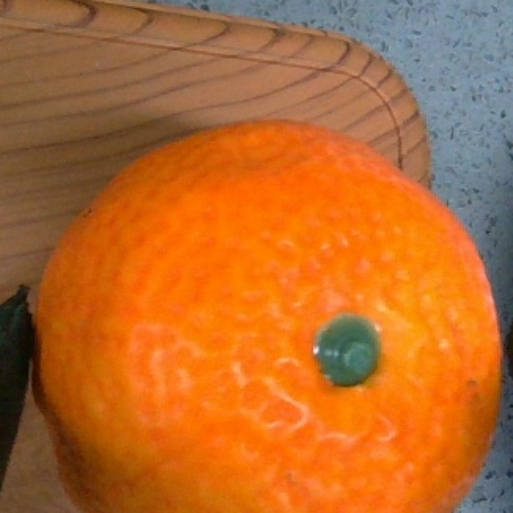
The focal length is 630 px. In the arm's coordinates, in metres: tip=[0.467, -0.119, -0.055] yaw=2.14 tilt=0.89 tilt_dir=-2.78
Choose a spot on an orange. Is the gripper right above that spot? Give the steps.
Orange: at (214, 449)
Spot straight below the gripper: (268, 321)
Offset right in the image ≈ -0.015 m
Offset up in the image ≈ -0.019 m
Image right, in the arm's axes = (cos(yaw), sin(yaw)) = (cos(2.14), sin(2.14)) = (-0.539, 0.842)
Image up, in the arm's axes = (-sin(yaw), cos(yaw)) = (-0.842, -0.539)
Move = offset right × image right + offset up × image up = -0.015 × (-0.539, 0.842) + (-0.019) × (-0.842, -0.539) = (0.024, -0.002) m
Goal = tip + move = (0.467, -0.119) + (0.024, -0.002) = (0.491, -0.121) m
Length of the move = √(0.024² + (-0.002)²) = 0.024 m
Lined up (within 0.02 m)? 0.024 ≥ 0.02, so no
